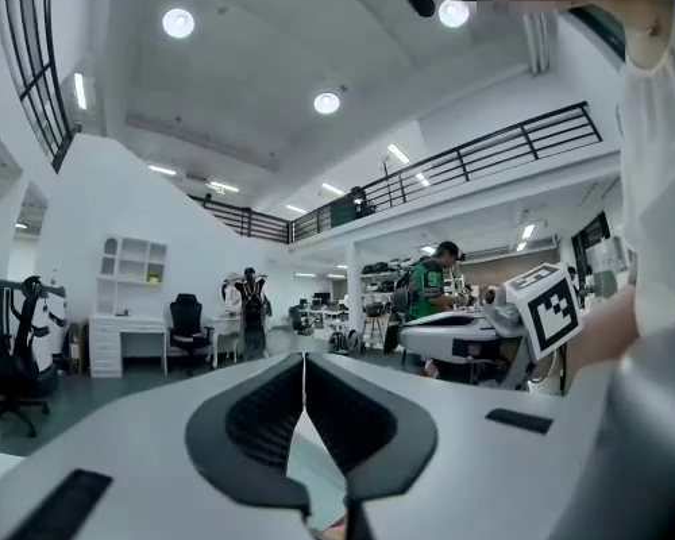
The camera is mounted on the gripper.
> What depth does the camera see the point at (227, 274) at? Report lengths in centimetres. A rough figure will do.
337 cm
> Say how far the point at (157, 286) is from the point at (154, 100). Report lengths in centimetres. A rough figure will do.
506 cm
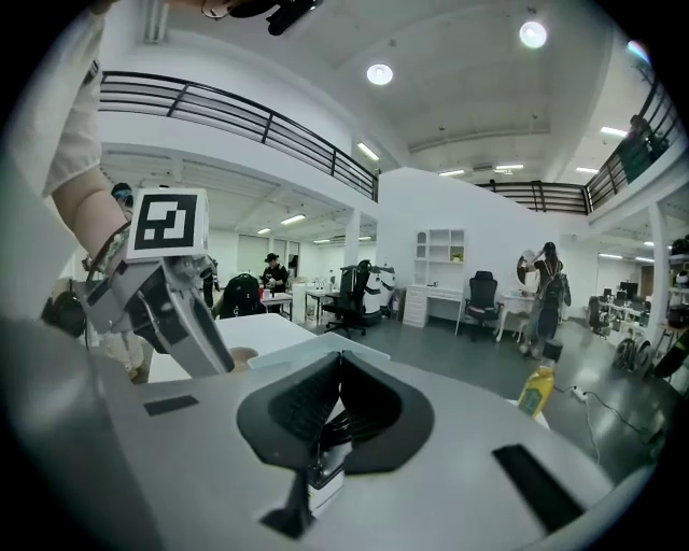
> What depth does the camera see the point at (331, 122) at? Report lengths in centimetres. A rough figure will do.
319 cm
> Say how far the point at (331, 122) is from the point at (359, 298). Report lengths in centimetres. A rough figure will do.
429 cm
